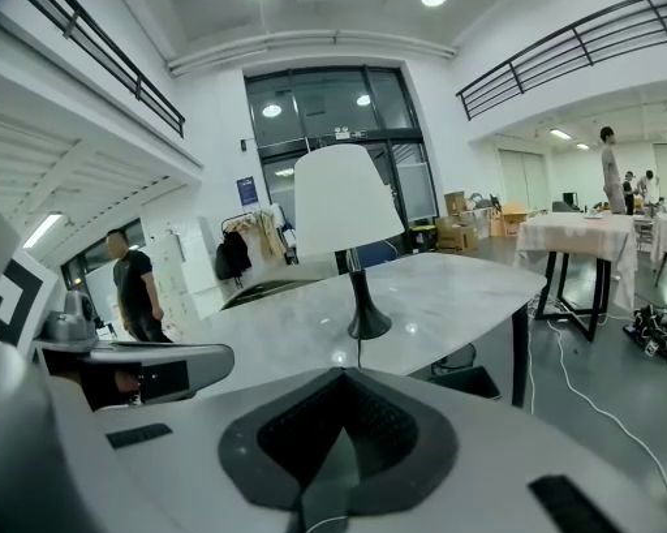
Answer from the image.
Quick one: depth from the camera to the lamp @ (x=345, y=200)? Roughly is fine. Depth: 0.3 m.
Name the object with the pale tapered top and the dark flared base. It is a table lamp with a white shade.
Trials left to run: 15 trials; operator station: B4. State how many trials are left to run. There are 15 trials left to run.
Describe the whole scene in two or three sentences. This is a wide-angle view of a tall, white-walled indoor space with large dark-framed windows and railings along the upper level. A glossy pale table stands in the middle, with clothes on a rack and cardboard boxes behind it and a cloth-covered table to the right. A few people are around the room, and part of the gripper fills the foreground.
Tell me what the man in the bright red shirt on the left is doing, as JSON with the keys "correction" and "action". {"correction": "The man on the left is wearing a black shirt, not a bright red one.", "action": "He is upright beside the white furniture, apparently standing or walking."}
